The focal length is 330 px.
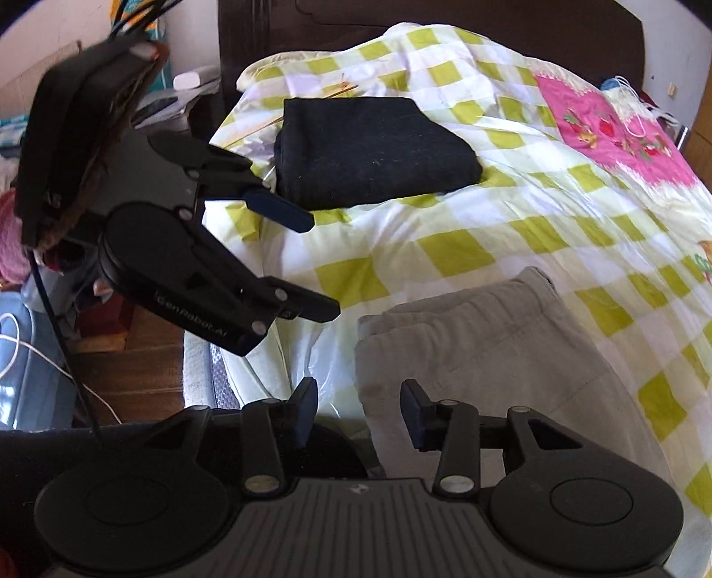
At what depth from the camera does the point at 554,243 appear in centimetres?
30.3

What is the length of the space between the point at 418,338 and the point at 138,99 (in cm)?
20.2

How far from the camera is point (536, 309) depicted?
8.61 inches

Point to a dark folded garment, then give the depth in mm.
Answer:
(374, 151), 359 mm

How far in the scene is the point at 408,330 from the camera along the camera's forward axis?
0.20 m

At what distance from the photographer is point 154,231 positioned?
0.372 feet

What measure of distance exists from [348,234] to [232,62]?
0.67m

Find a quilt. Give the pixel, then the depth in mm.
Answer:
[512,231], 312 mm

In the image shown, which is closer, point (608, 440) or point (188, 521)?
point (188, 521)

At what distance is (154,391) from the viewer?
2.228 feet

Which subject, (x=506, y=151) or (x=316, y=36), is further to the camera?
(x=316, y=36)

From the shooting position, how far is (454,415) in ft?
0.29

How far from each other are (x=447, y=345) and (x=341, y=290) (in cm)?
9.5

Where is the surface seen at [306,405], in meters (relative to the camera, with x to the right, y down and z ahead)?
(-0.017, 0.032, 0.106)

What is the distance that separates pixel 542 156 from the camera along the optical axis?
430mm

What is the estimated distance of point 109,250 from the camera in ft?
0.30

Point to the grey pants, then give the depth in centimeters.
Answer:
(467, 356), 20.0 centimeters

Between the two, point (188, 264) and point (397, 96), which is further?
point (397, 96)

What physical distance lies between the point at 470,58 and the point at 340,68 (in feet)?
0.86

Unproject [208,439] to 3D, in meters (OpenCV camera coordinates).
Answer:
(-0.036, 0.032, 0.069)
